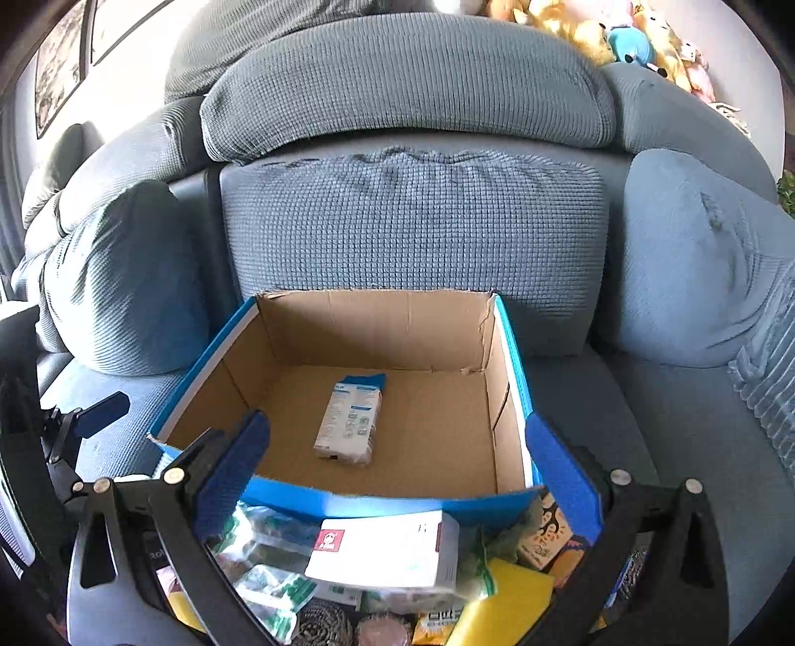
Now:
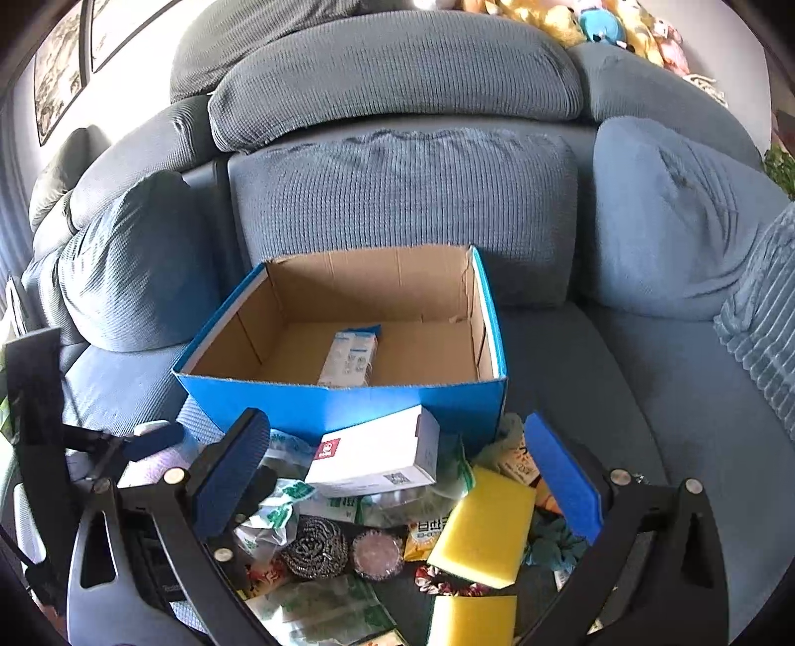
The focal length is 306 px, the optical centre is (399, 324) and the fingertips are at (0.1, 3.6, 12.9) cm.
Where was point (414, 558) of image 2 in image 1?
[424, 642]
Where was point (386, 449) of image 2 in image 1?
[401, 561]
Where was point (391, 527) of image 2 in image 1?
[399, 613]
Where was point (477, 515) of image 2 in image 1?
[496, 621]
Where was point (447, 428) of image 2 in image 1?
[466, 522]
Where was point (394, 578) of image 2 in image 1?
out of view
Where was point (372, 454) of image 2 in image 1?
[384, 563]
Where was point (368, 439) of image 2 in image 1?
[378, 541]
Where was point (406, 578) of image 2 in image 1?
out of view
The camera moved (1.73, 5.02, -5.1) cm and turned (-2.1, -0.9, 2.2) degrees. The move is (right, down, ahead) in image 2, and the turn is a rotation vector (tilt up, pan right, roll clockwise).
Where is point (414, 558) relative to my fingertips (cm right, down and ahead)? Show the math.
Same point in image 1: (424, 642)
Lens distortion: too large to triangulate
Depth ≈ 19.4 cm
Right of the camera ≈ 1.2 cm
Down from the camera ≈ 19.0 cm
From the fingertips = (right, down, depth) − fingertips = (1.2, 19.0, 19.4) − (0.1, 3.6, 12.9) = (1.1, 15.4, 6.5) cm
Between the fingers? no
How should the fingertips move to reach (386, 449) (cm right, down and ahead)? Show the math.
Same point in image 1: (401, 561)
Lens distortion: too large to triangulate
Depth ≈ 20.1 cm
Right of the camera ≈ -0.9 cm
Down from the camera ≈ 8.8 cm
From the fingertips = (right, down, depth) − fingertips = (-0.9, 8.8, 20.1) − (0.1, 3.6, 12.9) = (-1.0, 5.2, 7.2) cm
Between the fingers? no
